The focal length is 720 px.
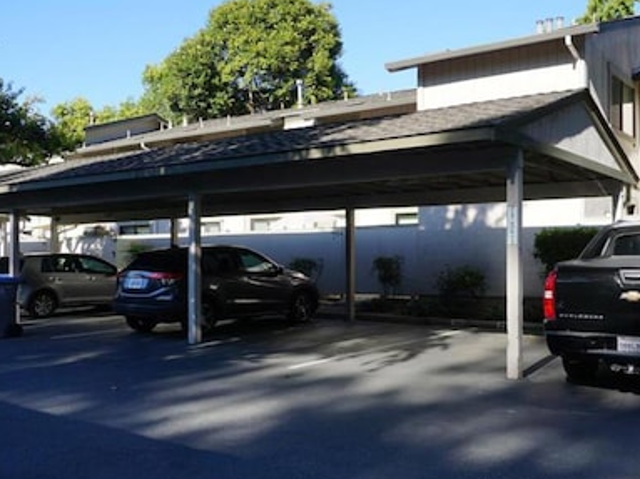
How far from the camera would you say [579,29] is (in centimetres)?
1513

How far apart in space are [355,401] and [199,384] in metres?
2.13

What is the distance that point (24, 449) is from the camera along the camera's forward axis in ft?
20.1

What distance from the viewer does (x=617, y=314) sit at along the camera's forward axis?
7.16m

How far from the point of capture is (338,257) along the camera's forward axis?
2185 cm

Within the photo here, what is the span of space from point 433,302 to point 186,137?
44.5 ft

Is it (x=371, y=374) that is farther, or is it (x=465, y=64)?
(x=465, y=64)

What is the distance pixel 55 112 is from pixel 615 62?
129 feet

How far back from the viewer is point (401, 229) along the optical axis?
20.4 m

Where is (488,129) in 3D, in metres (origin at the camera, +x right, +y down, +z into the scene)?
(1.90, -1.24, 7.98)

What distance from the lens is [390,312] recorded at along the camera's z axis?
16522 millimetres

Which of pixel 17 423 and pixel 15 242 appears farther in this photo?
pixel 15 242

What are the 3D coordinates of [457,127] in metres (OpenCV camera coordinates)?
(1.63, -1.32, 8.45)

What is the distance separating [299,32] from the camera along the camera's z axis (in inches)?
1700

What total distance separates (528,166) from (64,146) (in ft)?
65.6

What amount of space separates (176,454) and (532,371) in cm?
519

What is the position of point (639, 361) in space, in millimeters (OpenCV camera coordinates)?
(3275, 1250, 7087)

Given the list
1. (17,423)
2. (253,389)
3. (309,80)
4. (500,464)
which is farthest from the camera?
(309,80)

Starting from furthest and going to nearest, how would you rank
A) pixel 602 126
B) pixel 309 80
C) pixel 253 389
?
pixel 309 80
pixel 602 126
pixel 253 389

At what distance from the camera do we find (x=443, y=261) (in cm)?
1928

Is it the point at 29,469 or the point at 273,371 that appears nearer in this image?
the point at 29,469

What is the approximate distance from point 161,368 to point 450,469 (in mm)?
5726

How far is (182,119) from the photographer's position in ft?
148
